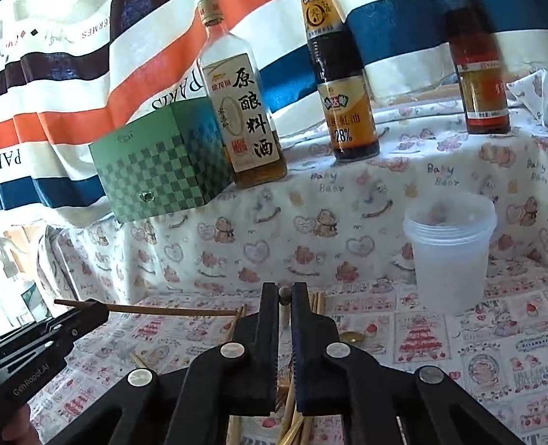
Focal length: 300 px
### which one closer to camera, the surface at column 311, row 412 or the surface at column 41, row 190?
The surface at column 311, row 412

### In terms of depth, which comes first from the camera: the surface at column 79, row 55 or the surface at column 232, row 375?
The surface at column 232, row 375

### Between the surface at column 79, row 55 and the surface at column 232, row 375, what's the distance? In mm, please. No need to be exact.
About 641 mm

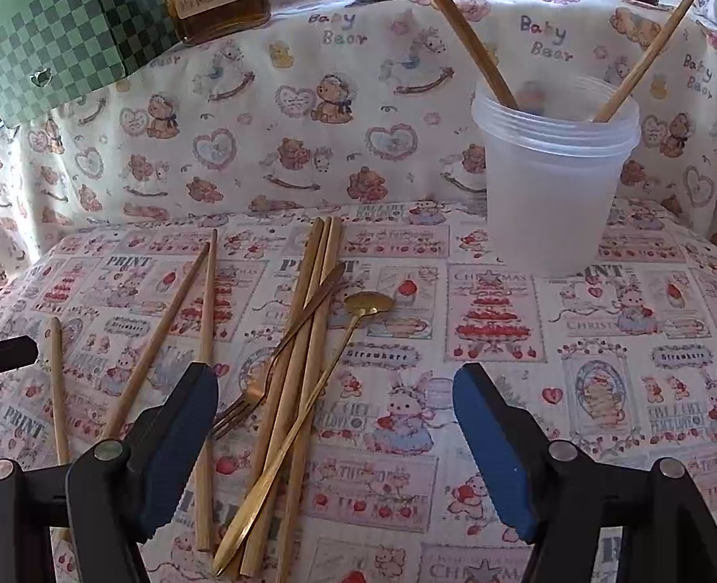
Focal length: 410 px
### which one closer to camera, the surface at column 649, row 394 or the surface at column 174, row 164?
The surface at column 649, row 394

### In terms of depth, which comes first from the camera: the surface at column 261, row 568 or the surface at column 673, row 270?
The surface at column 261, row 568

### Between the surface at column 673, row 270 and the surface at column 351, row 440, what's the distance? In mm, please. No need to be exact.
About 232 mm

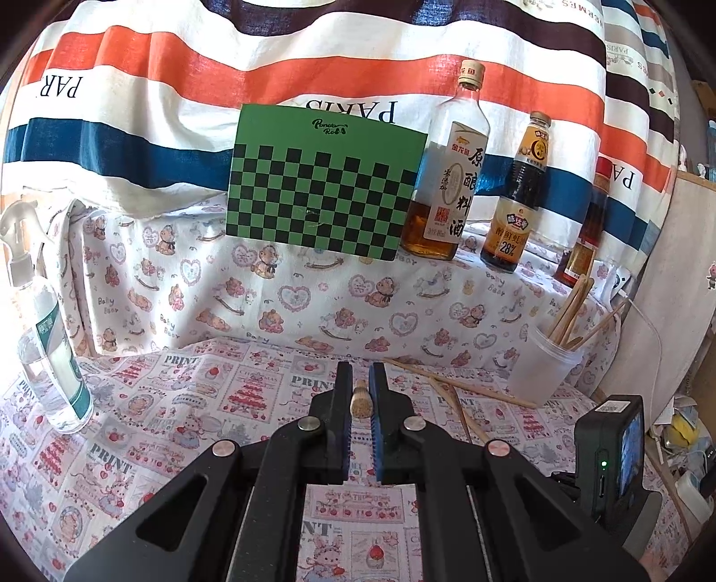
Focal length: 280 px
### In terms of depth, which comes first from the camera: the surface at column 402, row 421 or the surface at column 345, row 232?
The surface at column 402, row 421

### Between the surface at column 191, row 335 and the surface at column 453, row 227, what's the distance? In mm, please. No need to be exact.
About 356 mm

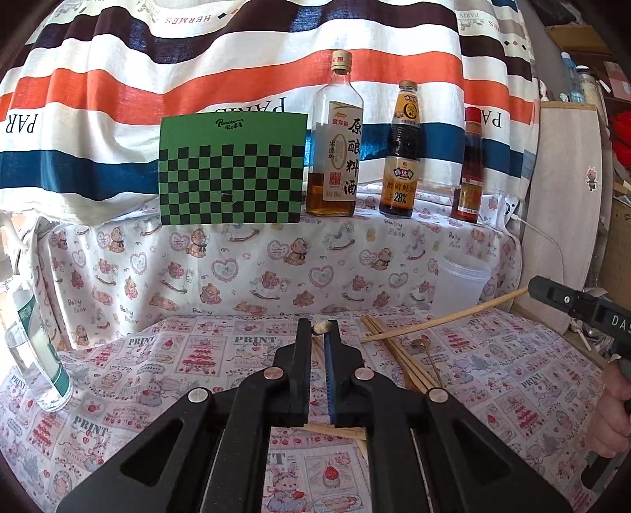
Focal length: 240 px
### In terms of depth, which comes first from the camera: the surface at column 143, row 120 or the surface at column 349, row 364?
The surface at column 349, row 364

### Between the surface at column 145, row 113 and the surface at column 143, row 120, what's the distance? In mm, please. No need to be exact.
About 11 mm

